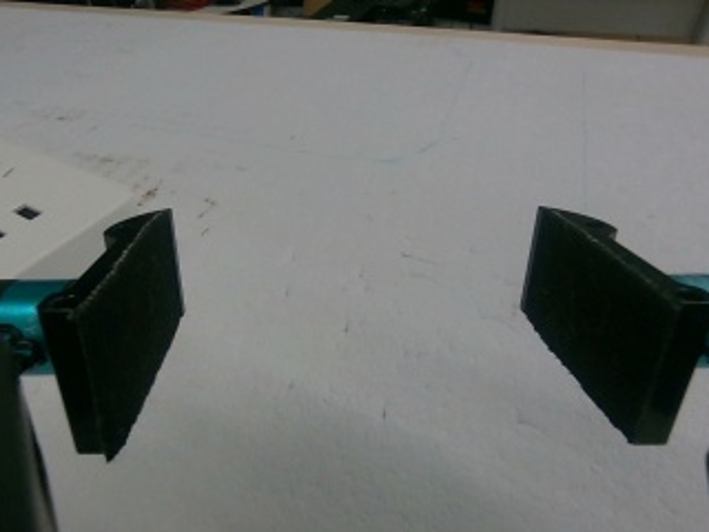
Query: Does the surface at (625, 116) or the surface at (601, 433) sit farther from the camera?
A. the surface at (625, 116)
B. the surface at (601, 433)
Result: A
Query: Does the surface at (240, 96) or the surface at (424, 355) sit farther from the camera?
A. the surface at (240, 96)
B. the surface at (424, 355)
Result: A
Query: Does the surface at (685, 287) or the surface at (38, 391) sit farther from the camera?
A. the surface at (38, 391)
B. the surface at (685, 287)
Result: A
Query: How far is it from the surface at (424, 355) over to the surface at (685, 287)?
A. 8.7 cm
B. 4.5 cm
C. 2.3 cm
Result: A
Query: What's the range from the camera to the surface at (67, 318)?
A. 6.5 cm
B. 23.9 cm
C. 12.4 cm
Result: A
Query: Estimate how far the surface at (38, 391) lies from the surface at (67, 318) in the physical scene.
A. 9.9 cm
B. 17.2 cm
Result: A
